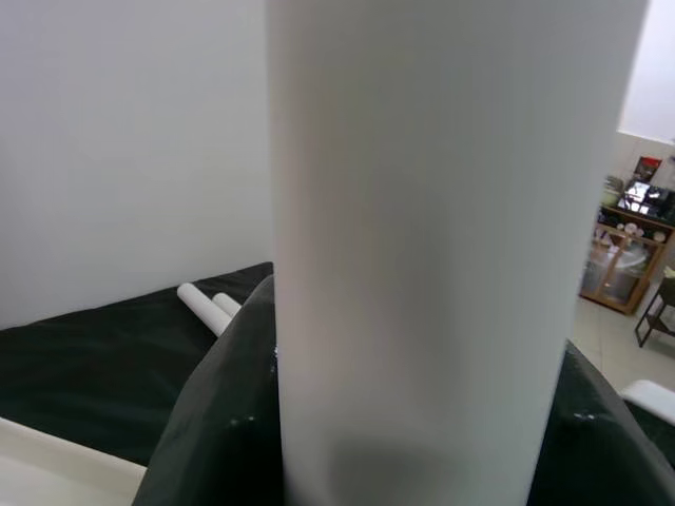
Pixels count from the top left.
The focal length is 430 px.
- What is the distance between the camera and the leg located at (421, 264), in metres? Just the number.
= 0.047
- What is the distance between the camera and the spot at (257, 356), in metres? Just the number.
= 0.063
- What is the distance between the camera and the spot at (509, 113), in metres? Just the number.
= 0.042
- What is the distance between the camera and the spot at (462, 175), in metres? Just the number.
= 0.043
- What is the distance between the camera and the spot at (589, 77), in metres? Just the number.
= 0.043
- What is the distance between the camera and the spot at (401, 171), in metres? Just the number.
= 0.044
